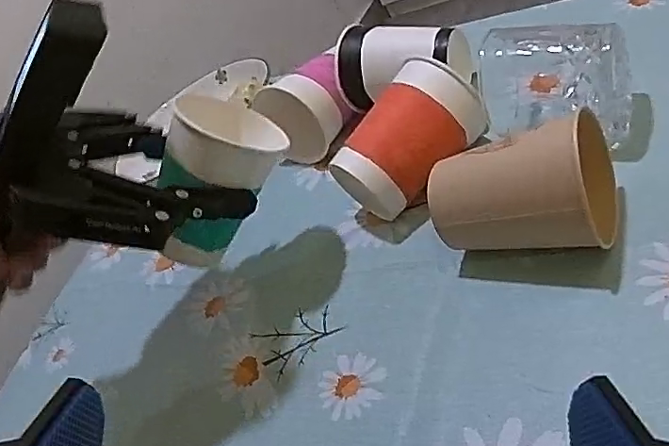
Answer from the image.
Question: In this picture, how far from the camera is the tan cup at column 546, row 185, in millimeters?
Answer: 248 mm from the camera.

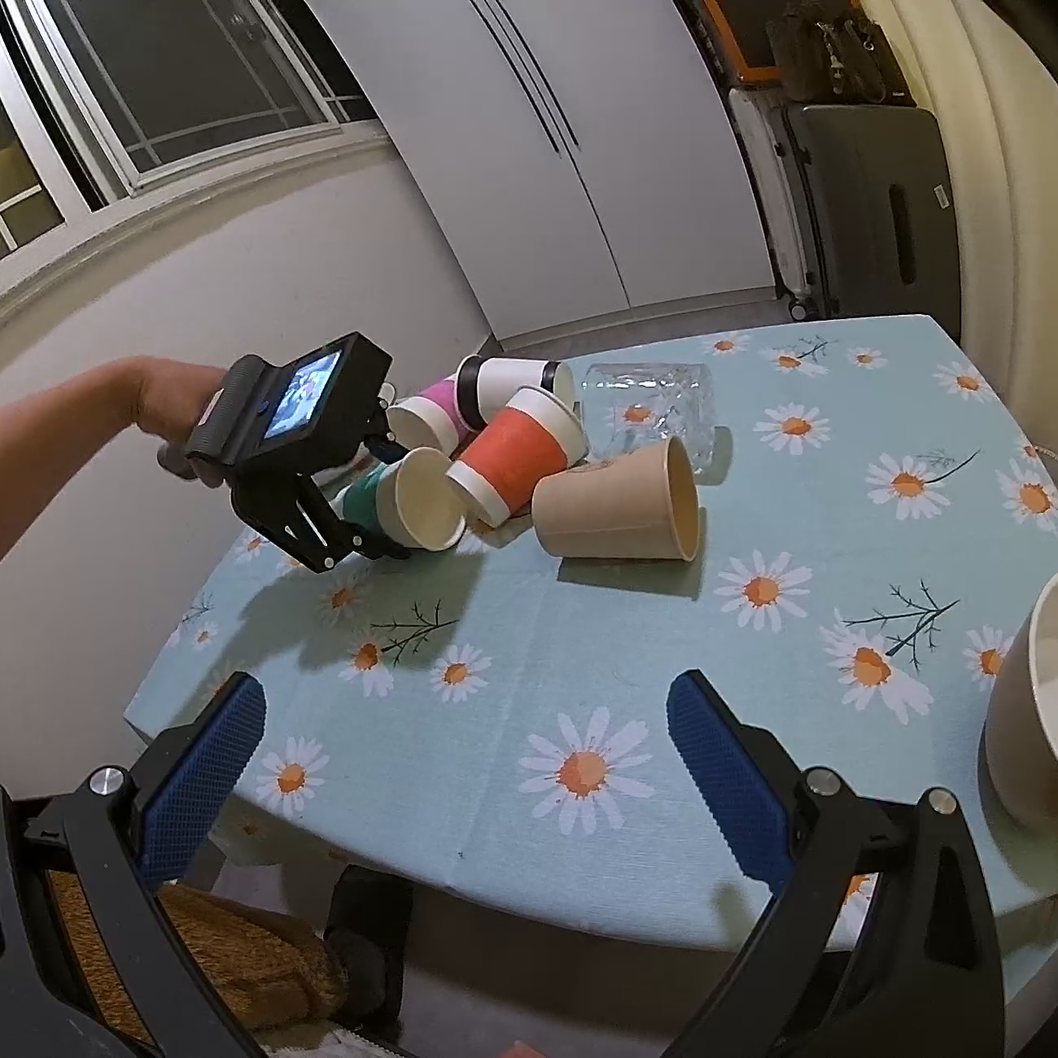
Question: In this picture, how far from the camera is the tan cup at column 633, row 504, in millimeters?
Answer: 246 mm from the camera.

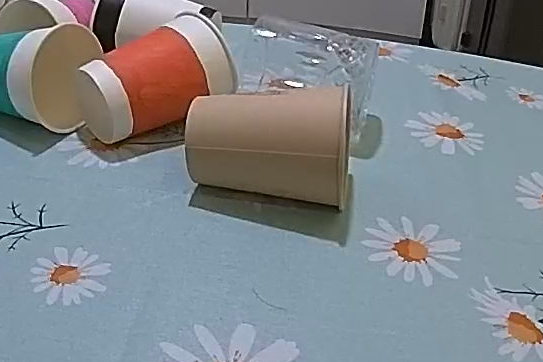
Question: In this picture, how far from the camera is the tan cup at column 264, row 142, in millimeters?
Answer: 315 mm from the camera.

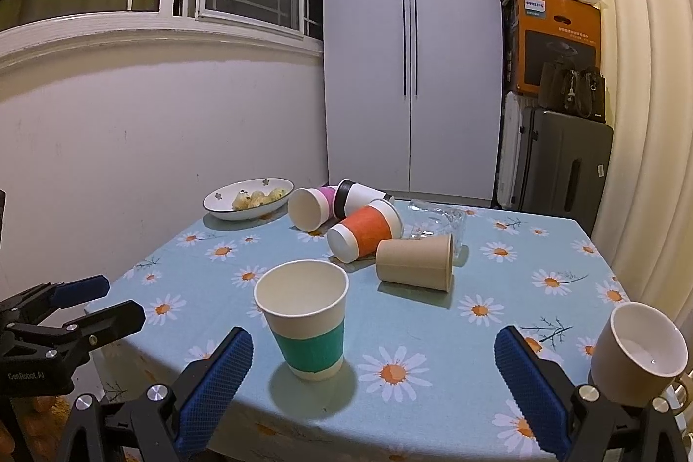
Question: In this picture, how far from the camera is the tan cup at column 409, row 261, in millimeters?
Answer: 341 mm from the camera.

